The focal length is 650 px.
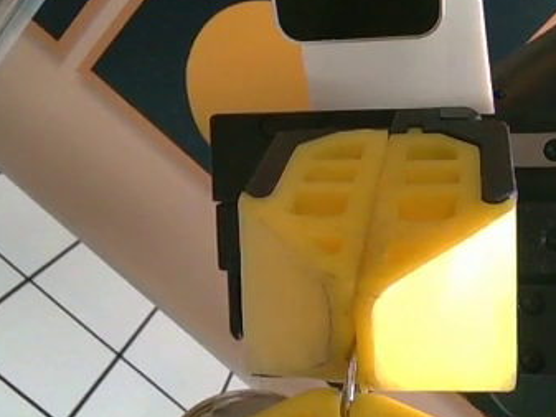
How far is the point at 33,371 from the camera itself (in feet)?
1.656

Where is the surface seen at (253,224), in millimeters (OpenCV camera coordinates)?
(-4, 3, 115)

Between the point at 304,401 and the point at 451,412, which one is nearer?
the point at 304,401

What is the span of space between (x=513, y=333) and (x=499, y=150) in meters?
0.039

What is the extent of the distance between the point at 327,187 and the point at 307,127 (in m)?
0.051

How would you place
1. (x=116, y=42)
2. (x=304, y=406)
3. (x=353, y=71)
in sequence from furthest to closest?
(x=116, y=42)
(x=353, y=71)
(x=304, y=406)

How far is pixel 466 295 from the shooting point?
0.102m

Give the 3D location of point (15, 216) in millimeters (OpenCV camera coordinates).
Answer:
(-240, 7, 620)

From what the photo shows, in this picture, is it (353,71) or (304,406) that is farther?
(353,71)

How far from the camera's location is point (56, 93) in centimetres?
70.9

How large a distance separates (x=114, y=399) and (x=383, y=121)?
43.9cm

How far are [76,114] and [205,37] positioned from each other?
166 millimetres

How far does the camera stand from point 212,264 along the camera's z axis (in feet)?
2.429

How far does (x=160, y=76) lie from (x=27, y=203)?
182 millimetres

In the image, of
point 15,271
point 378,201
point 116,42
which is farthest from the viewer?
point 116,42

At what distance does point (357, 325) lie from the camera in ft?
0.308

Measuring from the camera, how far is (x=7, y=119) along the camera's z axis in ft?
2.383

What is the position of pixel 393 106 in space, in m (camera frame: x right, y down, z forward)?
(0.032, -0.028, 0.178)

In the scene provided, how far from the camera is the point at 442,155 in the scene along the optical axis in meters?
0.134

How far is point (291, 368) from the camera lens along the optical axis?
10.8 centimetres

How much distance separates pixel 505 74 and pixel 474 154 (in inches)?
4.75

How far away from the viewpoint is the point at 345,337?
0.314 feet
